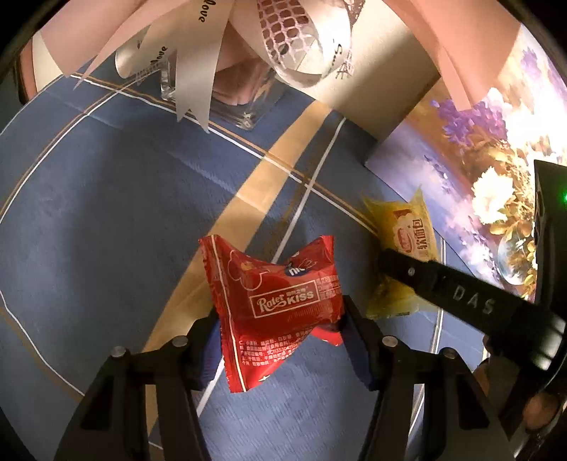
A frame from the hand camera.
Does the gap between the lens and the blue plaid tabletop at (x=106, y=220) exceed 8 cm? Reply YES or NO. YES
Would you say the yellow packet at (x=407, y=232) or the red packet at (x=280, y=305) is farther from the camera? the yellow packet
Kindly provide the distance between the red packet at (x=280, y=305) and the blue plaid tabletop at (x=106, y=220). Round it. around 12 cm
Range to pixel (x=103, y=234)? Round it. around 11 cm
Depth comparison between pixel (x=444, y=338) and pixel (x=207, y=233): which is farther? pixel (x=444, y=338)
